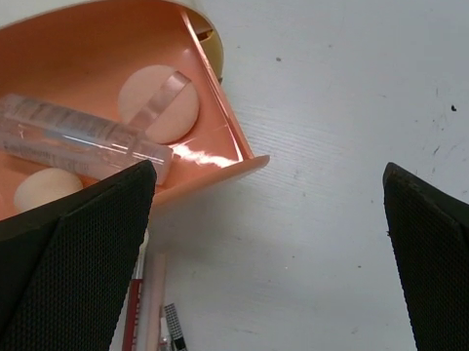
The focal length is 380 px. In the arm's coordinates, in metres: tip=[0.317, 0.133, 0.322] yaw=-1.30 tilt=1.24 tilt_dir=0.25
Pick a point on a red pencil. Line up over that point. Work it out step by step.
Red pencil: pixel (135, 303)
Where the gripper would land: (263, 234)
Gap right in the image ≈ -0.134 m
Gap up in the image ≈ -0.074 m
Image right, in the arm's axes = (cos(yaw), sin(yaw)) = (cos(-1.30), sin(-1.30)) = (0.267, -0.964)
Image up, in the arm's axes = (-sin(yaw), cos(yaw)) = (0.964, 0.267)
Move = gap right * image right + gap up * image up = -0.134 * (0.267, -0.964) + (-0.074) * (0.964, 0.267) = (-0.107, 0.109) m
Target = tip + move = (0.317, 0.133) + (-0.107, 0.109) = (0.210, 0.242) m
Distance to move = sqrt((-0.107)^2 + 0.109^2) = 0.153 m
Lined up already (within 0.02 m)? 0.153 >= 0.02, so no
